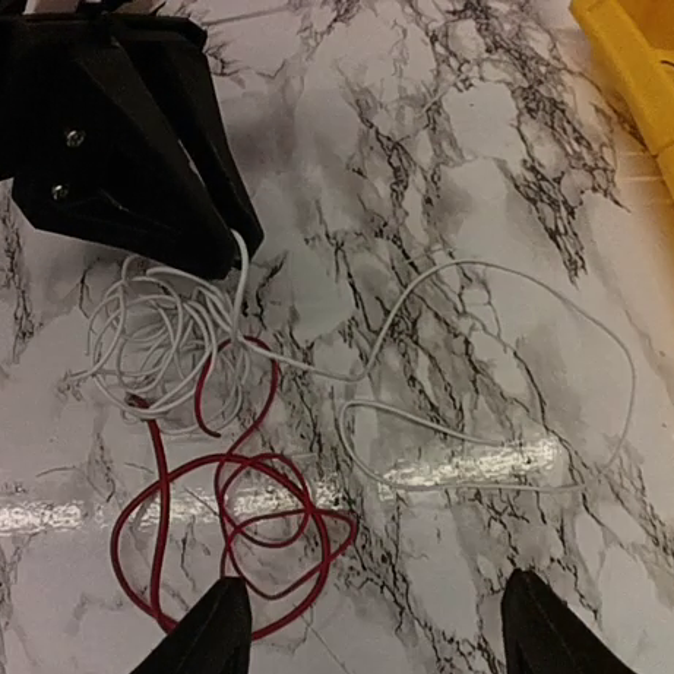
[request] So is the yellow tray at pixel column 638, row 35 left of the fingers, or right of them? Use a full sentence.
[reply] Relative to my fingers, the yellow tray at pixel column 638, row 35 is on my right.
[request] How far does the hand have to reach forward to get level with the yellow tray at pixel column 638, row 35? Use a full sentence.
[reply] Along the tool axis, the yellow tray at pixel column 638, row 35 sits beyond the tool tip by 203 mm.
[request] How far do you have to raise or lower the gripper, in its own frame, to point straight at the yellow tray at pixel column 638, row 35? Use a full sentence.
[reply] Looking through the wrist camera, the vertical separation between the gripper's forward line and the yellow tray at pixel column 638, row 35 is 147 mm up.
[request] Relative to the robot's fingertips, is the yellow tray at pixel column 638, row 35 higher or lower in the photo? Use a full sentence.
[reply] The yellow tray at pixel column 638, row 35 is higher in the photo.
